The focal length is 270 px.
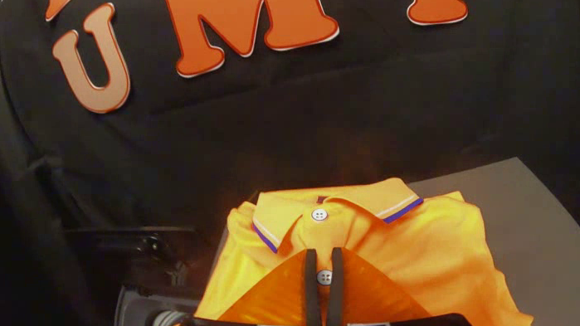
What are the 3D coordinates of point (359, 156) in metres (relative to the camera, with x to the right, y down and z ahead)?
(0.179, -0.018, 0.674)

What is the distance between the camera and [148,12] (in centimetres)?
46.4

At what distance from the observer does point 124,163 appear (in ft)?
2.510

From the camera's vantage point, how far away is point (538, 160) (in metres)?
0.625

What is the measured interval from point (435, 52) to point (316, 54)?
0.268 metres

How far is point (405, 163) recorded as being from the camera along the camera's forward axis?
0.674 meters

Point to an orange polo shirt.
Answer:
[433, 250]

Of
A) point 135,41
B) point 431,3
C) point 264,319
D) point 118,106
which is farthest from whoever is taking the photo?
point 118,106

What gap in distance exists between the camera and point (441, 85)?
1.722 feet

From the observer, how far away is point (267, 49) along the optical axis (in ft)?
1.706

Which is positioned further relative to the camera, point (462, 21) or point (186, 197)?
point (186, 197)

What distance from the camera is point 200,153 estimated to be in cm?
71.2

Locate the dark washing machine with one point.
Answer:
(151, 325)

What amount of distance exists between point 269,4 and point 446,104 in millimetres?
490

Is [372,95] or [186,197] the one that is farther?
[186,197]

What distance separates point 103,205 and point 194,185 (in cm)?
45.7

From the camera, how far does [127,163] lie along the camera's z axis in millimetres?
762

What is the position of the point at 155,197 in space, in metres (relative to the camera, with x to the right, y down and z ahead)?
(-0.475, 0.146, 0.848)

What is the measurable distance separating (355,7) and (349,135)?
34.5 cm
